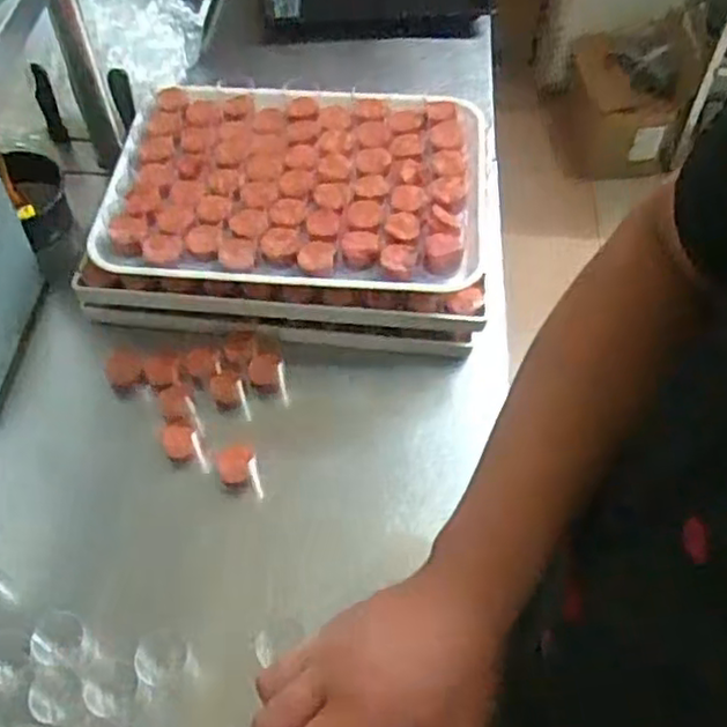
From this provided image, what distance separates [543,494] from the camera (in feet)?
1.38

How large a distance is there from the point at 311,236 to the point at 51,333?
1.154 ft

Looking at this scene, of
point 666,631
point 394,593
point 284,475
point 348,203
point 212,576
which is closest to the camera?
point 666,631

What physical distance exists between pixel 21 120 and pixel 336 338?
0.52m

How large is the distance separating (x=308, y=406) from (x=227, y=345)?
115mm

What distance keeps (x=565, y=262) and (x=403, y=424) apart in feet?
4.41

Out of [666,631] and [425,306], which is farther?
[425,306]

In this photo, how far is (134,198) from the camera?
825 mm

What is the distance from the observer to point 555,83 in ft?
7.26

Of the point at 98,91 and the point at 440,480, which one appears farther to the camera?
the point at 98,91

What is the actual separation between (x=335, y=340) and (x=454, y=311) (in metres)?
0.14

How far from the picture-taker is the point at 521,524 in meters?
0.42

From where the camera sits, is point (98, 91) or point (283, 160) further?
point (98, 91)

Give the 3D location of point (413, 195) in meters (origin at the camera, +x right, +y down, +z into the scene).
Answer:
(0.051, -0.180, 0.835)

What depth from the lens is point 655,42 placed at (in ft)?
6.70

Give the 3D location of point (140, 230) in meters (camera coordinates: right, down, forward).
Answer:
(-0.237, -0.140, 0.804)

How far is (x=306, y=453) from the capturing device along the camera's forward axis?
2.545 feet

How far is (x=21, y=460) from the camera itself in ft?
2.87

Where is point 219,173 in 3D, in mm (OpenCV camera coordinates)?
(-165, -213, 861)

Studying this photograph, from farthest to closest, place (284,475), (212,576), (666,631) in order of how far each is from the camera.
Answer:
(212,576), (284,475), (666,631)

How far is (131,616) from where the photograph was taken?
2.937 feet

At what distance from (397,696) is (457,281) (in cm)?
47.5

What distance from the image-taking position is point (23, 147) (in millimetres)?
989
